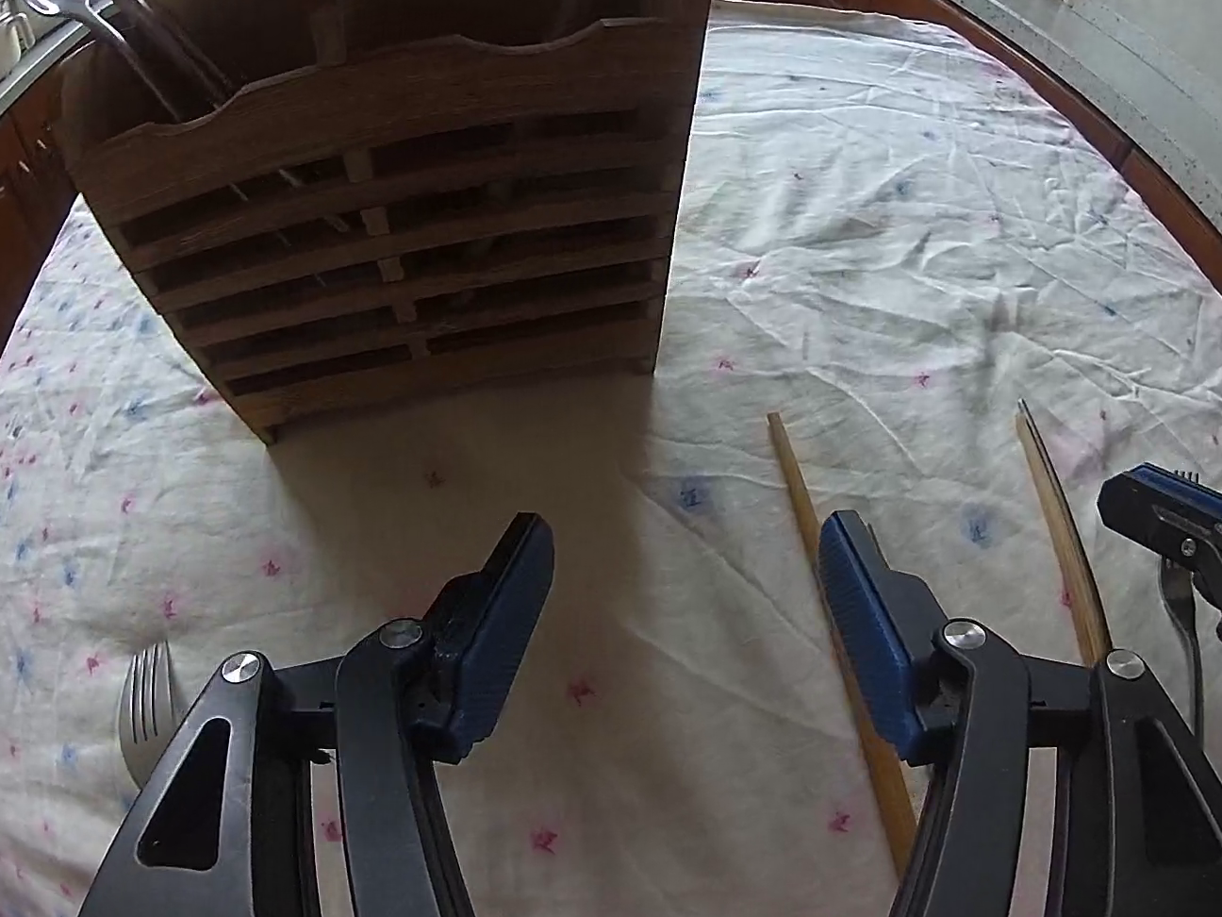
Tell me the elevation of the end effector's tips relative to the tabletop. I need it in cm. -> 2.8cm
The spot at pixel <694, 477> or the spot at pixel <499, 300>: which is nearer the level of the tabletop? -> the spot at pixel <694, 477>
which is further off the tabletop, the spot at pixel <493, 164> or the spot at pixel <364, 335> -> the spot at pixel <493, 164>
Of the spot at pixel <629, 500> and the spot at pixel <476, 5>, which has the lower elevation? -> the spot at pixel <629, 500>
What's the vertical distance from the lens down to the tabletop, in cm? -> 15.4cm
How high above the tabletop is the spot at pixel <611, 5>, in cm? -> 10.6cm
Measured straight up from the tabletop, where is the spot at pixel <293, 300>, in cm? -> 5.6cm
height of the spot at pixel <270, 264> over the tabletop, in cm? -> 7.0cm
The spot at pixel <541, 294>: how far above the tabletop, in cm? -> 4.1cm
